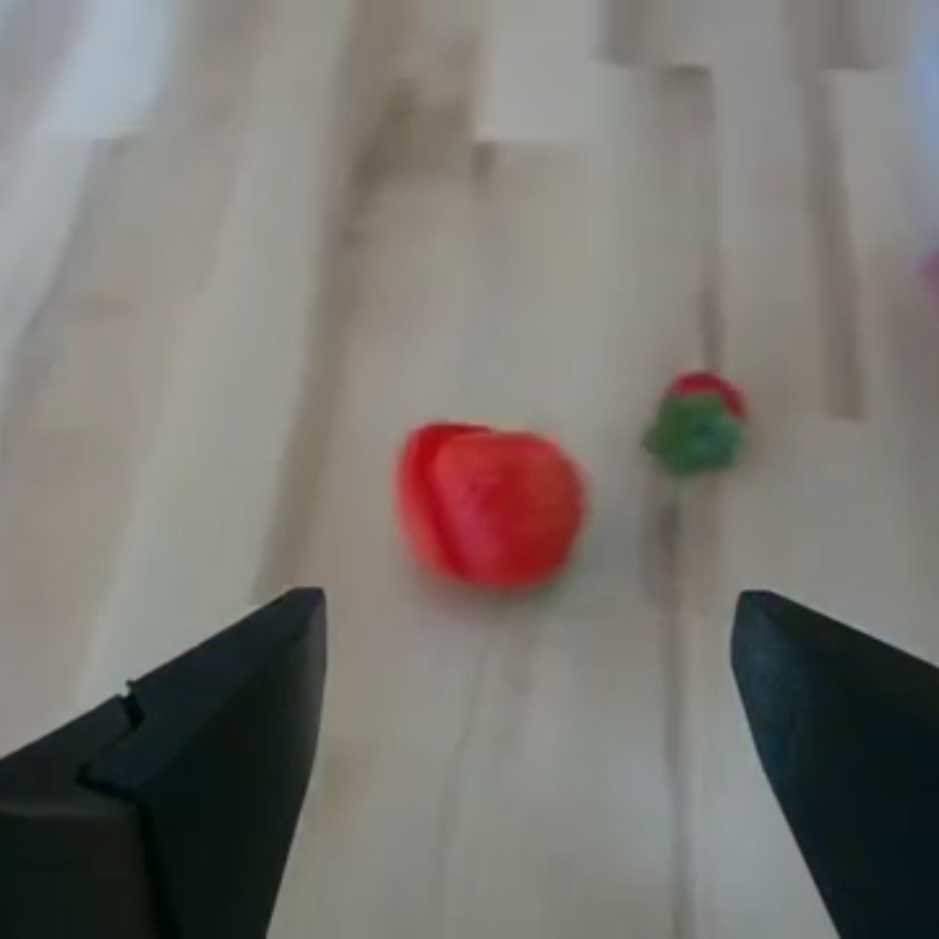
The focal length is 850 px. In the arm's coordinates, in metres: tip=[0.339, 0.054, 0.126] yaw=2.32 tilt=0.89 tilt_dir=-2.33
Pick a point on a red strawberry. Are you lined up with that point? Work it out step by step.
Red strawberry: at (491, 494)
Where the gripper would land if lowered vertically: (536, 799)
Error right in the image ≈ -0.008 m
Error up in the image ≈ 0.065 m
Image right, in the arm's axes = (cos(yaw), sin(yaw)) = (cos(2.32), sin(2.32)) = (-0.681, 0.732)
Image up, in the arm's axes = (-sin(yaw), cos(yaw)) = (-0.732, -0.681)
Move = error right · image right + error up · image up = -0.008 · (-0.681, 0.732) + 0.065 · (-0.732, -0.681) = (-0.042, -0.050) m
New position = tip + move = (0.339, 0.054) + (-0.042, -0.050) = (0.297, 0.004) m
Distance to move = √((-0.042)² + (-0.050)²) = 0.065 m
Lined up (within 0.02 m)? 0.065 ≥ 0.02, so no
